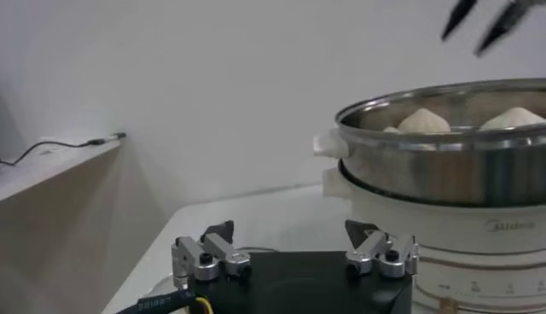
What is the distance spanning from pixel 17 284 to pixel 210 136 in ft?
2.54

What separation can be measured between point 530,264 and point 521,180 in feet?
0.29

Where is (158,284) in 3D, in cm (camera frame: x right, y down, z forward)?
(-19.6, 20.8, 46.4)

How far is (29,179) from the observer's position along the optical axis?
46.7 cm

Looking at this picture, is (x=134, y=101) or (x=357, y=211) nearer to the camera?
(x=357, y=211)

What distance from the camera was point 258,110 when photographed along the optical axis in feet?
2.22

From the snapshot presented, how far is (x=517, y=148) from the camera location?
0.23m

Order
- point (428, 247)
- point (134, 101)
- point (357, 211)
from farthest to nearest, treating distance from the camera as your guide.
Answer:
point (134, 101) > point (357, 211) > point (428, 247)

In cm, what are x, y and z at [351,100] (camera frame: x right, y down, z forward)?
(17.8, -14.0, 66.1)

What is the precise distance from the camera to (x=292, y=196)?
683 millimetres

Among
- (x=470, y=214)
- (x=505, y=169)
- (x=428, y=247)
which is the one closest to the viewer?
(x=505, y=169)

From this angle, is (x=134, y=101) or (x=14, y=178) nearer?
(x=14, y=178)

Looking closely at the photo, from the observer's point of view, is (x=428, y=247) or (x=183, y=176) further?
(x=183, y=176)

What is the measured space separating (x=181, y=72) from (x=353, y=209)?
19.83 inches

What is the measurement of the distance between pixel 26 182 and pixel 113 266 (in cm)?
45.9

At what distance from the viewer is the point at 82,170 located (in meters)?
0.73

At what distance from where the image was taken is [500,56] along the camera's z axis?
611mm

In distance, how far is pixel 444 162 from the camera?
0.25 meters

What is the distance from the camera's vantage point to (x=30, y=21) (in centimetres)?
63.0

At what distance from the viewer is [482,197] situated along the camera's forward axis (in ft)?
0.82

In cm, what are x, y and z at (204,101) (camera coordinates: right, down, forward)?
(-17.2, -14.1, 67.5)

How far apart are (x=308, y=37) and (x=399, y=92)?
0.25m

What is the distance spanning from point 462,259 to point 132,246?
0.81m
